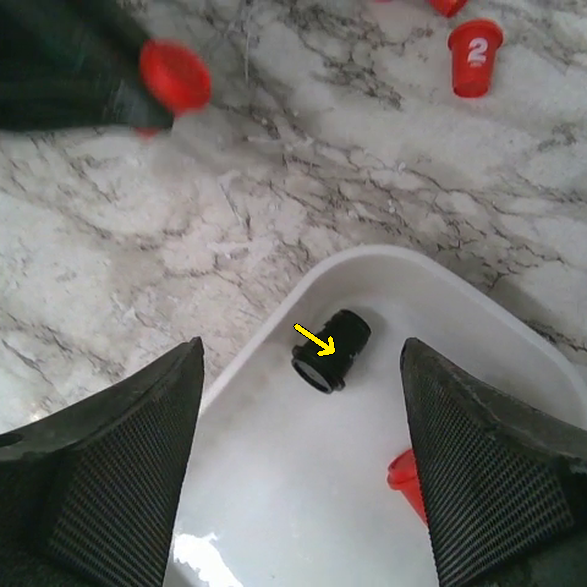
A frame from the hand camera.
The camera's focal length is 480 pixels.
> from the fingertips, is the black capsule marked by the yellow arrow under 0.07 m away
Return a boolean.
false
